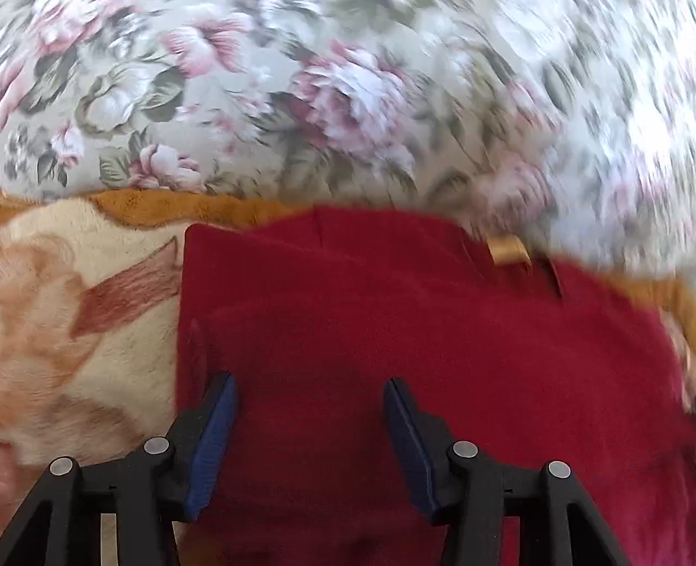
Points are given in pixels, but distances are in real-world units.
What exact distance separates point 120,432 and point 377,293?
130mm

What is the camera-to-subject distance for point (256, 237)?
16.3 centimetres

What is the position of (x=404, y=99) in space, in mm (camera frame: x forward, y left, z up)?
(213, -43, 130)

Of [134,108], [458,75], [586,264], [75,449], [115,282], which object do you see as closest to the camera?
[75,449]

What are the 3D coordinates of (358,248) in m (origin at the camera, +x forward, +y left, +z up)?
(0.200, -0.006, 0.021)

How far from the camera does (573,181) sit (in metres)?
0.259

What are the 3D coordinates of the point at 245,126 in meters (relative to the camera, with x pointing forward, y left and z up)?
(0.206, 0.068, 0.109)

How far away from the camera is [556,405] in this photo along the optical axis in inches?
5.56

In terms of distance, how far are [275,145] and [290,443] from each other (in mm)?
190

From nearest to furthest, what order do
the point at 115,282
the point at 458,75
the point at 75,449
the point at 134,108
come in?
the point at 75,449 → the point at 115,282 → the point at 134,108 → the point at 458,75

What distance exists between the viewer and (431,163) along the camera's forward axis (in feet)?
0.783

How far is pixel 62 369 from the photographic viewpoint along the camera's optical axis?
0.109 meters

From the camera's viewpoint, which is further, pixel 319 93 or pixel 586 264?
pixel 586 264

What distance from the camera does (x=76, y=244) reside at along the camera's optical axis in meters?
0.160

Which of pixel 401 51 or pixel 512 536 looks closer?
pixel 512 536

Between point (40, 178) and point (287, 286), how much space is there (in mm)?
252

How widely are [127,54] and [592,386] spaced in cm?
37.8

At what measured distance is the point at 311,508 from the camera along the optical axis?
0.096 metres

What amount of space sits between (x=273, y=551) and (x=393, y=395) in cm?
7.0

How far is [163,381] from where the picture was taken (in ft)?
0.406

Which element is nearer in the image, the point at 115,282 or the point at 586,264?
the point at 115,282

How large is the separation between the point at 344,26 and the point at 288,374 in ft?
0.738

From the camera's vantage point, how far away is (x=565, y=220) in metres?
0.278
